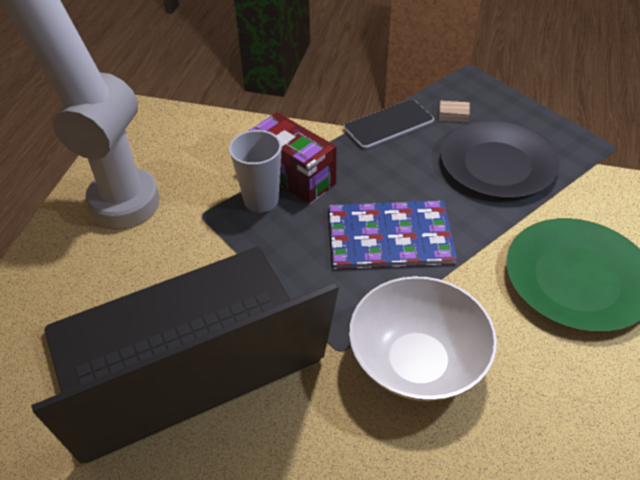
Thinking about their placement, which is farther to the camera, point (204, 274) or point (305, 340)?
point (204, 274)

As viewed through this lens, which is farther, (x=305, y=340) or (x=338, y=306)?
(x=338, y=306)

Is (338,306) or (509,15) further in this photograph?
(509,15)

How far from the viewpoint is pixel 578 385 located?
84.9 cm

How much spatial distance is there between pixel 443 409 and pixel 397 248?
0.255 metres

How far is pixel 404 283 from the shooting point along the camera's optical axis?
89.6cm

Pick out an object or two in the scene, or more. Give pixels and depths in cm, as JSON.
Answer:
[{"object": "plate", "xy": [500, 158], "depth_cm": 112.8}, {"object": "bowl", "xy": [422, 338], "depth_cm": 89.5}]

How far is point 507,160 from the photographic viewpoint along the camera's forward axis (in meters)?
1.124

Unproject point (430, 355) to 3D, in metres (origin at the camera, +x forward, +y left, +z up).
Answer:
(0.877, -0.142, -0.149)

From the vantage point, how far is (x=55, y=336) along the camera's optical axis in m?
0.895

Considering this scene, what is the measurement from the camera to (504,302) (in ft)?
3.074

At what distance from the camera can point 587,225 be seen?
39.59 inches

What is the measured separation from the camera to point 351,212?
3.414 ft

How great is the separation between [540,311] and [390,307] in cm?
19.9

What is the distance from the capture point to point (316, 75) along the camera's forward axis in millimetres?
2771

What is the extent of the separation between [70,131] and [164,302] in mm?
263

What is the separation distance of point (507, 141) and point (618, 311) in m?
0.367

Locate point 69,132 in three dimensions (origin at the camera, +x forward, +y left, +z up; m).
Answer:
(0.920, 0.339, 0.145)
